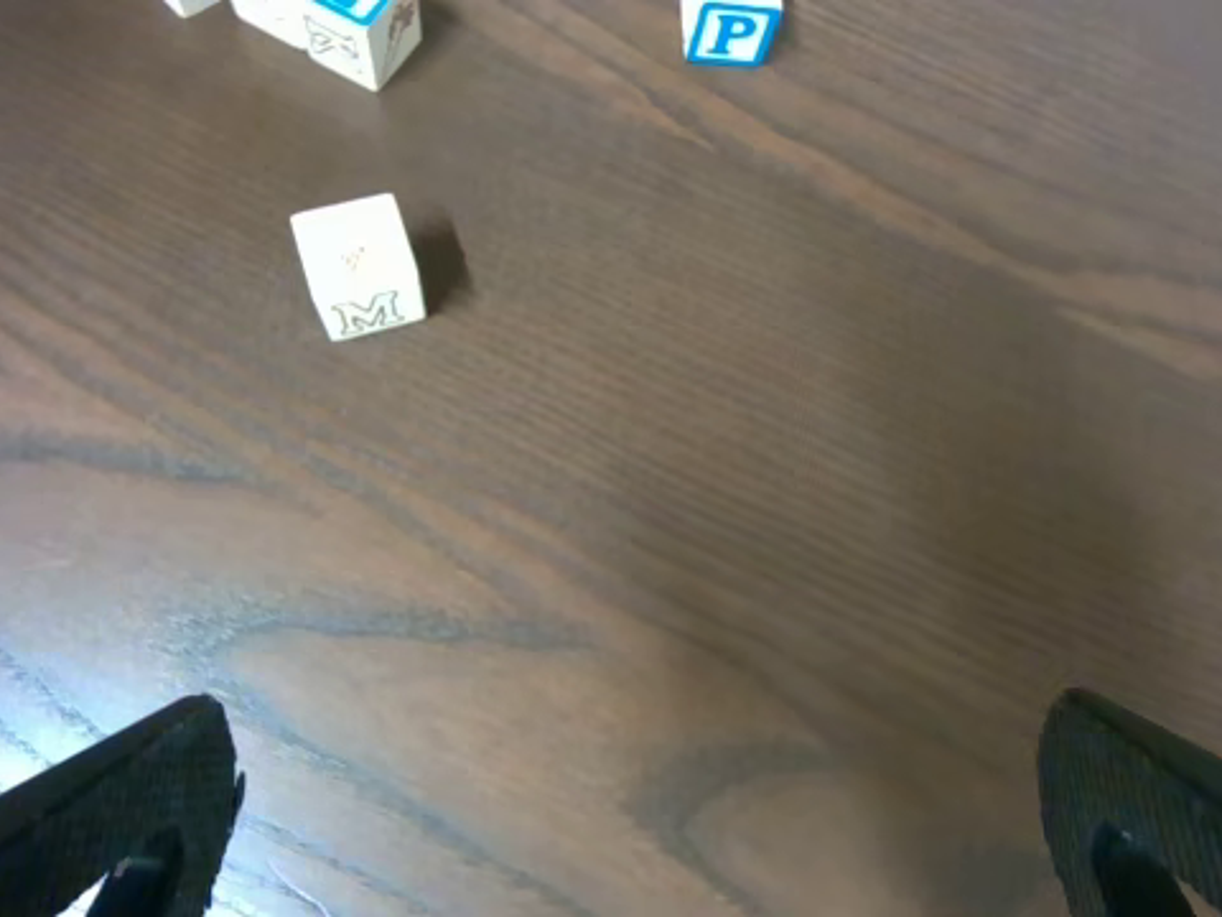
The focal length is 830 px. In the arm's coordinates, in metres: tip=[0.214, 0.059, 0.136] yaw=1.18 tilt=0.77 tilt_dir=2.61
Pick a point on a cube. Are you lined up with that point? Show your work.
Cube: pixel (344, 39)
Spot straight below the gripper: (553, 749)
Error right in the picture ≈ -0.078 m
Error up in the picture ≈ 0.219 m
Picture right, in the arm's axes = (cos(yaw), sin(yaw)) = (cos(1.18), sin(1.18)) = (0.381, 0.925)
Picture up, in the arm's axes = (-sin(yaw), cos(yaw)) = (-0.925, 0.381)
Move = error right · picture right + error up · picture up = -0.078 · (0.381, 0.925) + 0.219 · (-0.925, 0.381) = (-0.232, 0.011) m
Target = tip + move = (0.214, 0.059) + (-0.232, 0.011) = (-0.018, 0.070) m
Length of the move = √((-0.232)² + 0.011²) = 0.232 m
Lined up (within 0.02 m)? 0.232 ≥ 0.02, so no
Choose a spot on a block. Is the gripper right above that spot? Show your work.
Block: pixel (352, 238)
Spot straight below the gripper: (553, 749)
Error right in the picture ≈ -0.065 m
Error up in the picture ≈ 0.139 m
Picture right, in the arm's axes = (cos(yaw), sin(yaw)) = (cos(1.18), sin(1.18)) = (0.381, 0.925)
Picture up, in the arm's axes = (-sin(yaw), cos(yaw)) = (-0.925, 0.381)
Move = error right · picture right + error up · picture up = -0.065 · (0.381, 0.925) + 0.139 · (-0.925, 0.381) = (-0.153, -0.007) m
Target = tip + move = (0.214, 0.059) + (-0.153, -0.007) = (0.061, 0.052) m
Length of the move = √((-0.153)² + (-0.007)²) = 0.153 m
Lined up (within 0.02 m)? 0.153 ≥ 0.02, so no
